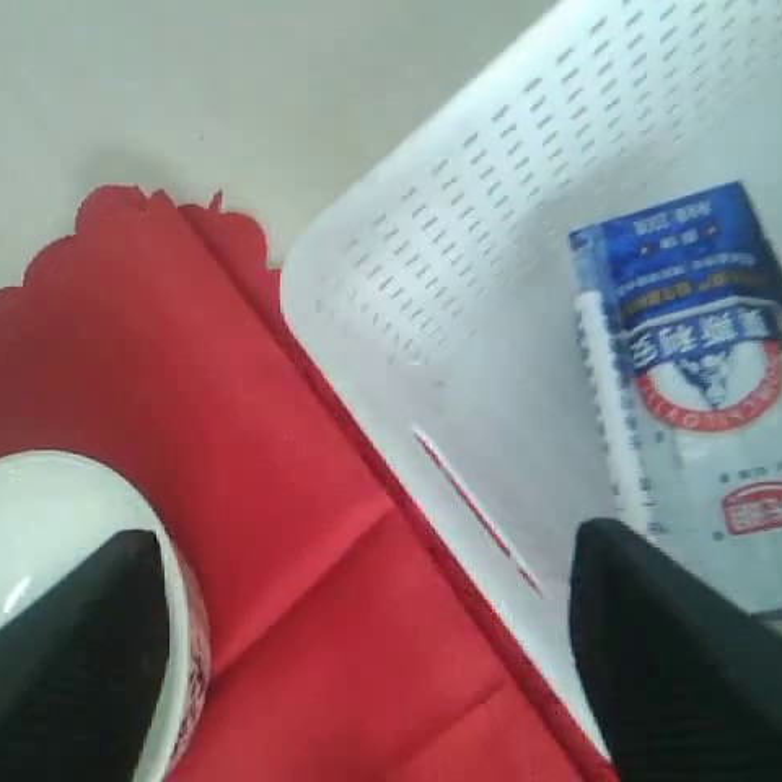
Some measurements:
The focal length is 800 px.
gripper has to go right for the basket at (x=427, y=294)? yep
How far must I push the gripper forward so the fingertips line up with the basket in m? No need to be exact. ~0.14 metres
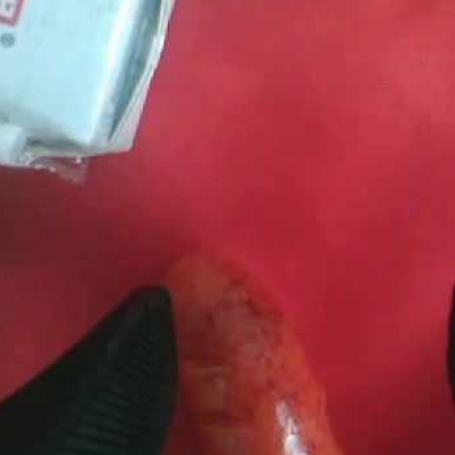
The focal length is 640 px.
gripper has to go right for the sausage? nope
